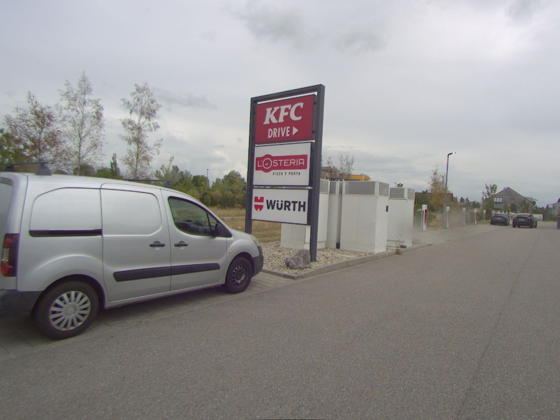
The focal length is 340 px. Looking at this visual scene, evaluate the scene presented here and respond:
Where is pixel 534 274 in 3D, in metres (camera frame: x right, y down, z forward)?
(5.86, 1.42, 7.71)

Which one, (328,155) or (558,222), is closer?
(558,222)

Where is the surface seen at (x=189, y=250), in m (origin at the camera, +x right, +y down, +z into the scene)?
(-1.36, 0.59, 5.26)

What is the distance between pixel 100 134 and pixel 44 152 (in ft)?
18.6

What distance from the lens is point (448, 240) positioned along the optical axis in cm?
1613

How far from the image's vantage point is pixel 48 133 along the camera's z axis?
64.9ft

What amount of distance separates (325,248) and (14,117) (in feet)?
62.7

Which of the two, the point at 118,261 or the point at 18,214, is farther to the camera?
the point at 118,261

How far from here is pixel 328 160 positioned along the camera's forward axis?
56.0 metres

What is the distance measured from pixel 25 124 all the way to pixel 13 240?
66.5ft

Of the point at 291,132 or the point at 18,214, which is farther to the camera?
the point at 291,132

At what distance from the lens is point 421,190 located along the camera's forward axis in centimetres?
7759

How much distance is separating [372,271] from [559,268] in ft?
16.3

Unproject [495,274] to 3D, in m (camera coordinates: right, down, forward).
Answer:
(4.96, 1.43, 7.74)

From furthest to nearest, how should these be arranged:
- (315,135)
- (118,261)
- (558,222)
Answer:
(558,222), (315,135), (118,261)

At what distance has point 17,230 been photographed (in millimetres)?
3557

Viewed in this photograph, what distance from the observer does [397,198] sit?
1313cm

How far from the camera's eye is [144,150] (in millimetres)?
25146

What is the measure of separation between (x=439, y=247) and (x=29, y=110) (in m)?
22.1

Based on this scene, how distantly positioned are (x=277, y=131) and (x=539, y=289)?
22.2 ft

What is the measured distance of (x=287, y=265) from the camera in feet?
26.4

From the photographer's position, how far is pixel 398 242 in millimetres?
12542

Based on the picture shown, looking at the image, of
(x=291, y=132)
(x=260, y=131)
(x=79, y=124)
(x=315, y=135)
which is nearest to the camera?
(x=315, y=135)
